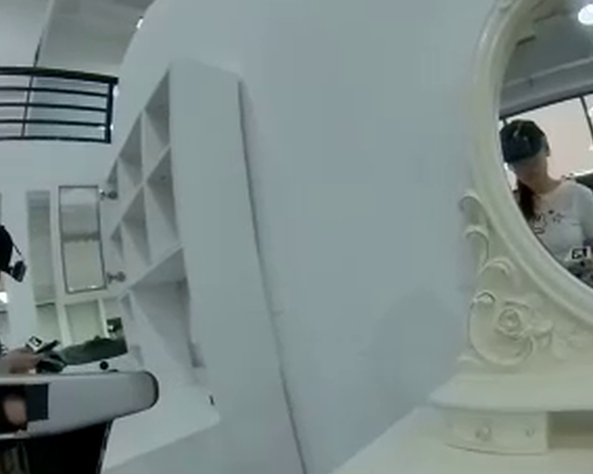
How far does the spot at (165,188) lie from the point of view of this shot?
1.200 metres
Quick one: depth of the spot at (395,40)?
0.694 metres
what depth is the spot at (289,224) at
0.952 metres
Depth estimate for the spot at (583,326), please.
0.338 metres
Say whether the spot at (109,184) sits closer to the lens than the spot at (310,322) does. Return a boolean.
False
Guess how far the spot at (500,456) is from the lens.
0.315 metres
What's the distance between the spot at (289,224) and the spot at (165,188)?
0.541 metres
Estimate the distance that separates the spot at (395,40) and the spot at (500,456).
0.864 metres
